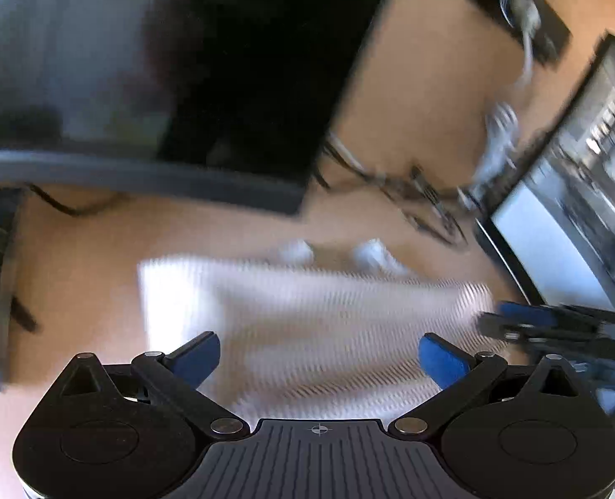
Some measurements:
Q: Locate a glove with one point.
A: can't see any glove
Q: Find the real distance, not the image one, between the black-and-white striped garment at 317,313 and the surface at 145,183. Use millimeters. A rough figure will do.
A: 127 mm
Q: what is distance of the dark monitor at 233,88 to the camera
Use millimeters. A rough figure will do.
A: 116 mm
